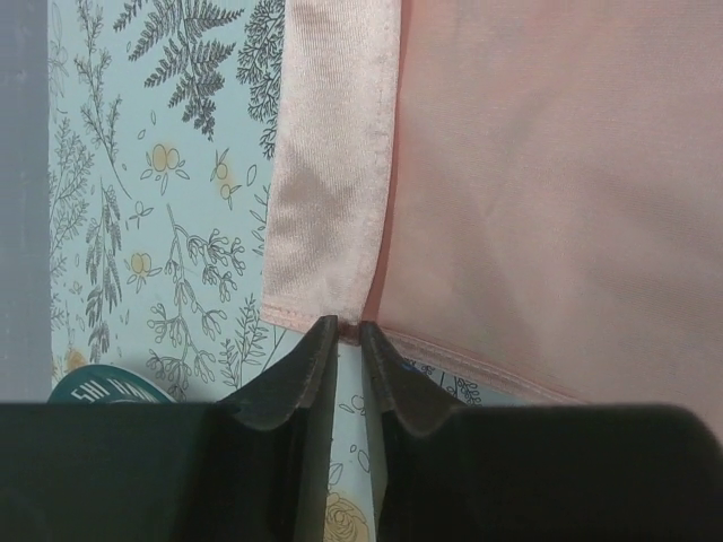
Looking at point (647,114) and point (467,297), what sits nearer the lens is point (647,114).
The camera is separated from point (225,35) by 181 millimeters.
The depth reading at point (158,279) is 224 millimeters.
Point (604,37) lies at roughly 113 millimeters from the camera.
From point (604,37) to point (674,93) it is 22 millimeters.
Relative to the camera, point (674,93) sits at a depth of 107 millimeters.
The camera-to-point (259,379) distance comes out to 92 millimeters.
